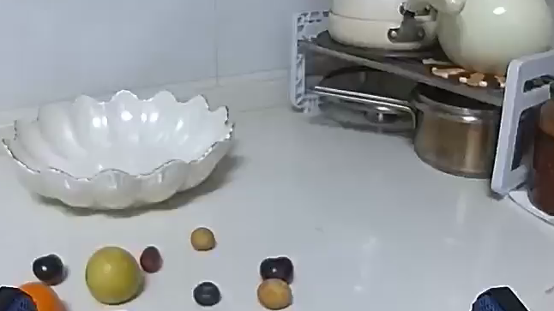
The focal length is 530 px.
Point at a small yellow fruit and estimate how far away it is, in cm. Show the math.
Location: (115, 280)
Edges: (98, 250), (127, 301)
Size in the image = sqrt((127 - 98)^2 + (301 - 250)^2) = 59 px
Real size ≈ 4.9 cm
Depth = focal length * real size / size in the image = 530 * 4.9 / 59 = 44.0 cm
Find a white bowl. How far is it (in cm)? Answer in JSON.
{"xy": [86, 152], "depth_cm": 70.4}
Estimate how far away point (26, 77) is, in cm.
72.3
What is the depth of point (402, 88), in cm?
86.6
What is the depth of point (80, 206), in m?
0.583
